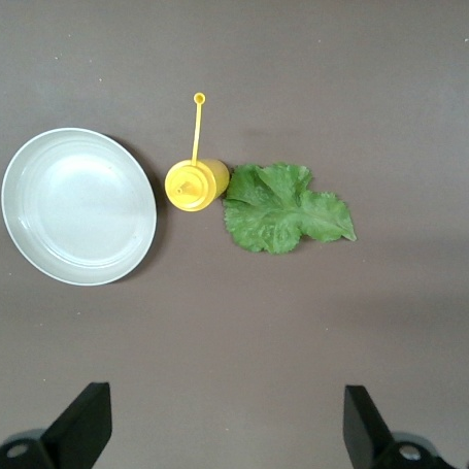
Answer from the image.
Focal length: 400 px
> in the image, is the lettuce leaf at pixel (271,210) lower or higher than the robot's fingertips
Higher.
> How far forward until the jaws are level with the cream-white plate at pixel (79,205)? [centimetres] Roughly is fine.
36
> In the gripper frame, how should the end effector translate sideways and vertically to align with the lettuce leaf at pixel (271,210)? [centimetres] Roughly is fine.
right: 3, then up: 7
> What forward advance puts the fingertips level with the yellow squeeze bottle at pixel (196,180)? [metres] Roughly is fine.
0.20
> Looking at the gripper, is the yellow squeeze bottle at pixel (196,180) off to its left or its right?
left
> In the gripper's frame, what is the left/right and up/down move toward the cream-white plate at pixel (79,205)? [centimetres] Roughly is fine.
left: 21, then up: 7
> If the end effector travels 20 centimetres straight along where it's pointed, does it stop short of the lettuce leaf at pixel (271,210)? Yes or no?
Yes.
